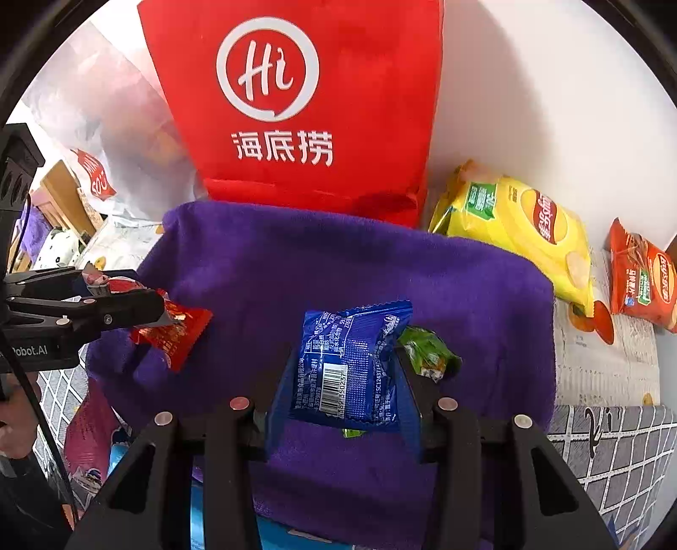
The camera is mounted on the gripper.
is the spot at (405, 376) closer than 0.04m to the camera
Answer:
no
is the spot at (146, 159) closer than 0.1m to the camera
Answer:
no
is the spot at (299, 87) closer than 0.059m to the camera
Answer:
no
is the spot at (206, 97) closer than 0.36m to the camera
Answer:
yes
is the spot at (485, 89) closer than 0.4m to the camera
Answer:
yes
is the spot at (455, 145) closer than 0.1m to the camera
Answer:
no
